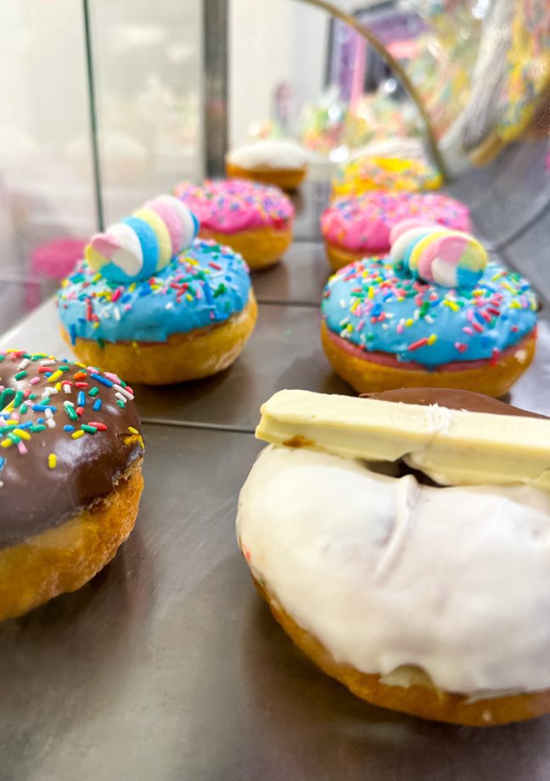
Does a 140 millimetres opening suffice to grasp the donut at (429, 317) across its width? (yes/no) Yes
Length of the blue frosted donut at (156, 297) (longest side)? Roughly 84 millimetres
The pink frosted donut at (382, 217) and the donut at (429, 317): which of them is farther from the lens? The pink frosted donut
